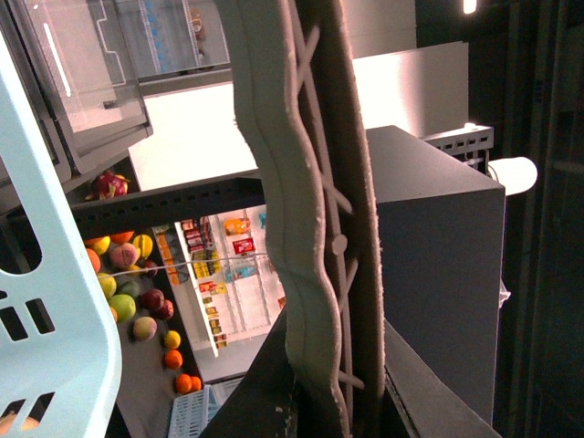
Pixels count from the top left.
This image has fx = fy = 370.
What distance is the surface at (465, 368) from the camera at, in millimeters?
330 mm.

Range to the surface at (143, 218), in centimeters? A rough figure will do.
63 cm.

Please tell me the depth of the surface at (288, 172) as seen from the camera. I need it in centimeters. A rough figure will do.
6 cm.

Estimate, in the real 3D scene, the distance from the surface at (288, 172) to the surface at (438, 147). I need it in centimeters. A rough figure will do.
70 cm.

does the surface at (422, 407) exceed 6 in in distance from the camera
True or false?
False.

